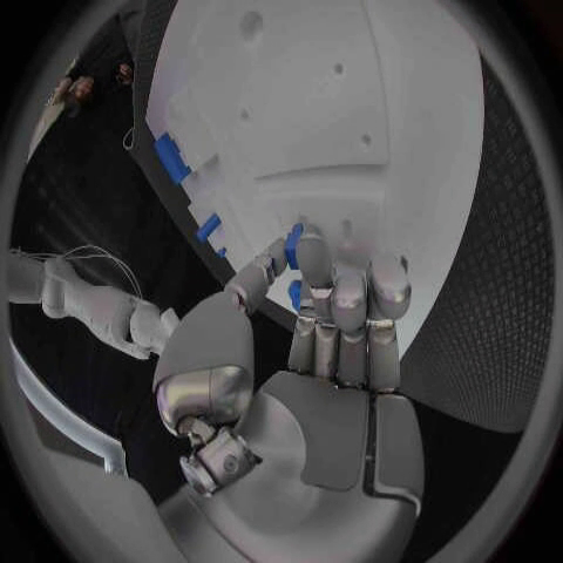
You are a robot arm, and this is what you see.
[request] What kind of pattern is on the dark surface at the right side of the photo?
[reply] A woven, grid-like texture.
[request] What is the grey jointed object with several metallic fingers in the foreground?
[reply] It is a robotic hand.
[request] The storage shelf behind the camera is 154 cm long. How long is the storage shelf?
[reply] The storage shelf is 154 cm long.
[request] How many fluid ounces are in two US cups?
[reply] There are 16 US fluid ounces in two US cups.
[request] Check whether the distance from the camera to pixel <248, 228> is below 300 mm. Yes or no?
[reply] Yes.
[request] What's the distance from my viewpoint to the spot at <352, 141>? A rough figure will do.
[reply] Approximately 62 mm.
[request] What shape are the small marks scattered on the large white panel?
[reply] They are round.
